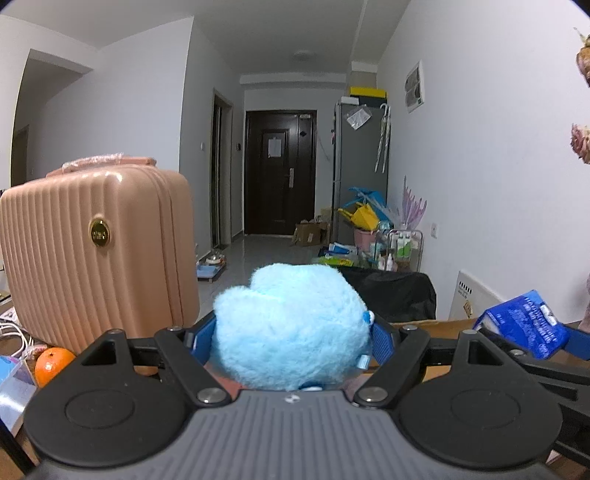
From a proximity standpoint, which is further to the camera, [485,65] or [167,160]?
[167,160]

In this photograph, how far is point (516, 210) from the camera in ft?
2.54

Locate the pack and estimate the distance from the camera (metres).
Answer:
(523, 321), 0.128 metres

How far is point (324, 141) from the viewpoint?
433.3 centimetres

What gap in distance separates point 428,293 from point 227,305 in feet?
3.23

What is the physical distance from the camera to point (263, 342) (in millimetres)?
112

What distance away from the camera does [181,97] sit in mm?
2168

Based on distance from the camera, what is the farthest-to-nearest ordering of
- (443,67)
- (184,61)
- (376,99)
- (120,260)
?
(376,99) → (184,61) → (443,67) → (120,260)

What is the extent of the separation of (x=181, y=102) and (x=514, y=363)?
2780 mm

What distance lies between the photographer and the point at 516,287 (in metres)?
0.75

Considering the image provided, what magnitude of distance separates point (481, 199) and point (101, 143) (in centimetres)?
329.4

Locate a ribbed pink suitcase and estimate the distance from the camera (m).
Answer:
(99, 251), 0.218 m

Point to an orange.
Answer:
[53, 365]

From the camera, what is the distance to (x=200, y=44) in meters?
2.24

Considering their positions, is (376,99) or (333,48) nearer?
(376,99)

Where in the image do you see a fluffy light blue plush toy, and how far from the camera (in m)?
(291, 325), 0.115 m

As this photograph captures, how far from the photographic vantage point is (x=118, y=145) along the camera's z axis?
7.503 ft

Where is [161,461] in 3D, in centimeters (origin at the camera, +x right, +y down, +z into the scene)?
(-2.4, 3.9, 3.5)

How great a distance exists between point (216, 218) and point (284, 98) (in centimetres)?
236.4

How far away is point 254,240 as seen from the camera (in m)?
4.40

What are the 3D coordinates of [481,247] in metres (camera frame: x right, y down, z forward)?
(0.841, 0.001, 1.030)

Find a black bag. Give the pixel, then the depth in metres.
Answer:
[390,295], 0.981 metres
